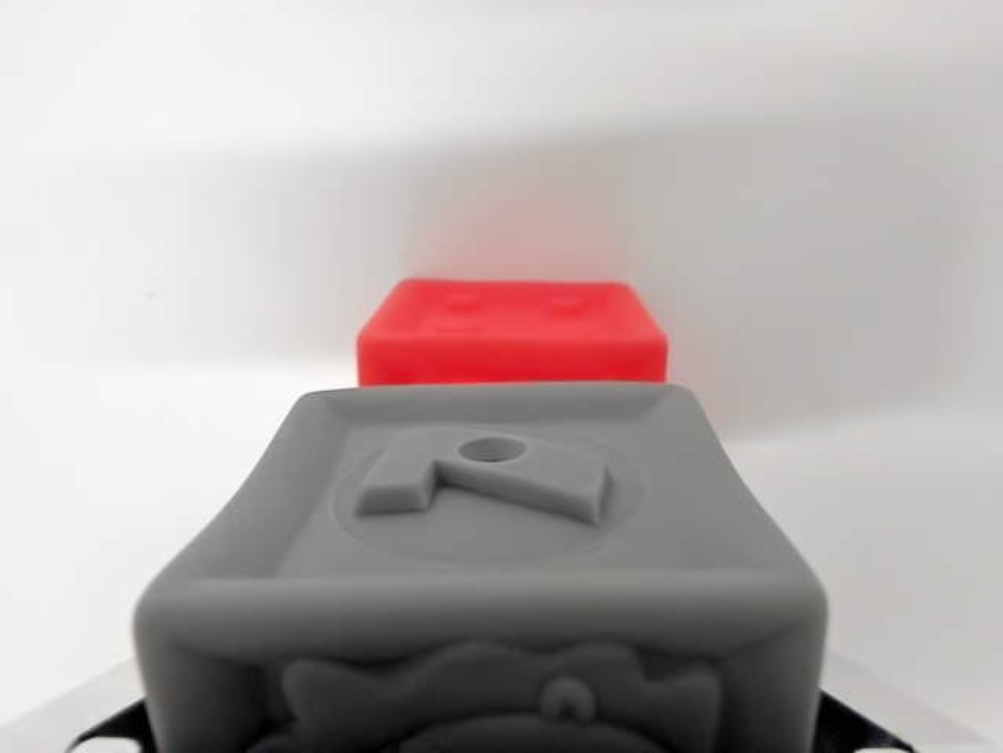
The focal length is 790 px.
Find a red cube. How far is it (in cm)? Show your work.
Location: (436, 330)
Endpoints: (359, 333), (658, 328)
Apparent size = √((658 - 359)² + (333 - 328)²) = 299 px
True size ≈ 5.5 cm
Distance = focal length · true size / apparent size = 790 · 5.5 / 299 = 14.5 cm
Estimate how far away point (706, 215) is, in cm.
17.9
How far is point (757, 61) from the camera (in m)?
0.17
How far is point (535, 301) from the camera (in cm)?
16.8
